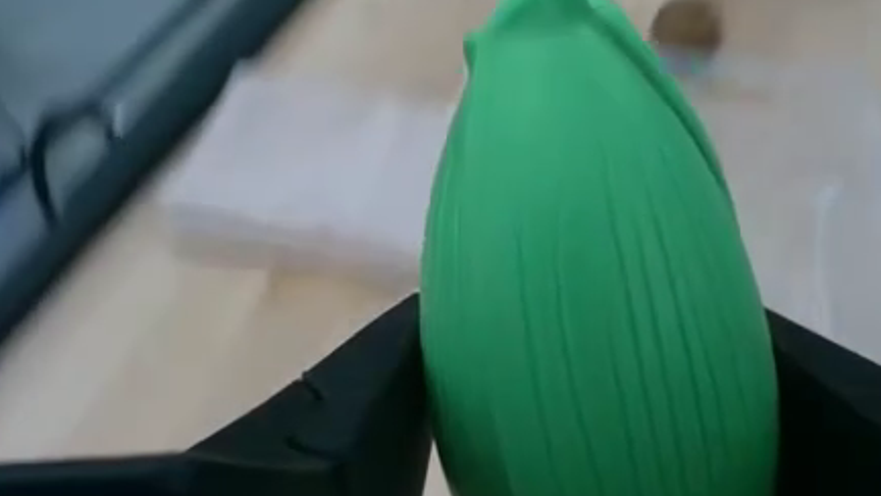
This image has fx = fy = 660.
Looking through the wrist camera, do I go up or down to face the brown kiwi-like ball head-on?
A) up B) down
A
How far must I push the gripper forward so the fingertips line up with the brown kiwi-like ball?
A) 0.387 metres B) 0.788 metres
A
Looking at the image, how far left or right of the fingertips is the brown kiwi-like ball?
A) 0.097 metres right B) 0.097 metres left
A
